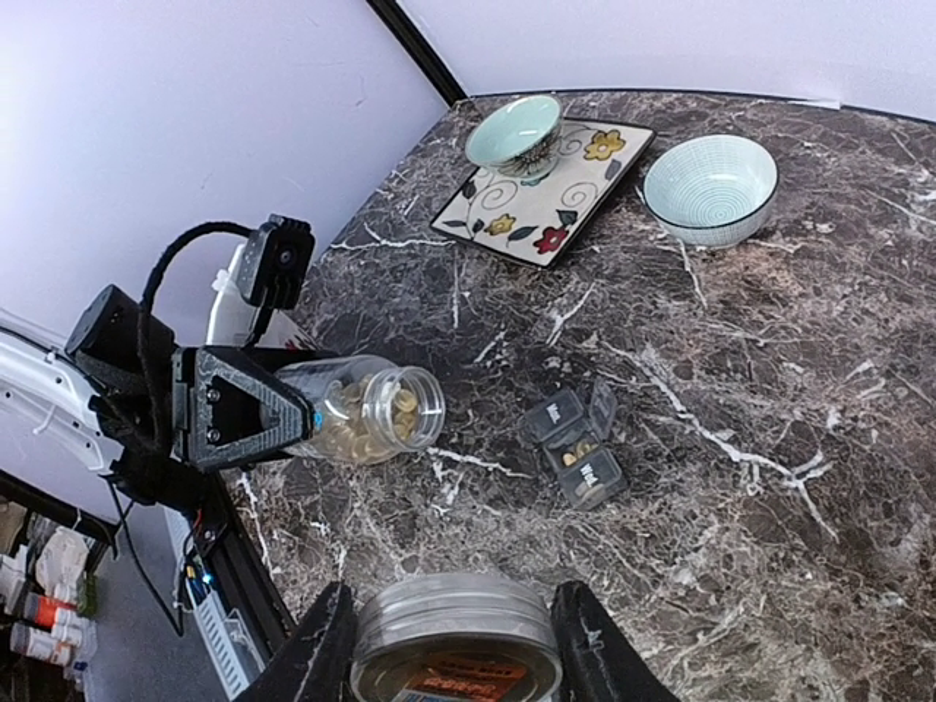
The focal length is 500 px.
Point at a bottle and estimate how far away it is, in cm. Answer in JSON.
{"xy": [378, 408], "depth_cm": 21.2}
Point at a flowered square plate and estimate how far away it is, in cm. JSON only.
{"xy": [528, 220], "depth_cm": 50.7}
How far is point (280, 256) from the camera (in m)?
0.271
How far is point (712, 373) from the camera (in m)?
0.321
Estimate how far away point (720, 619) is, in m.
0.235
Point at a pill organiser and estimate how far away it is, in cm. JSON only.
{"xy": [571, 435], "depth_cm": 34.1}
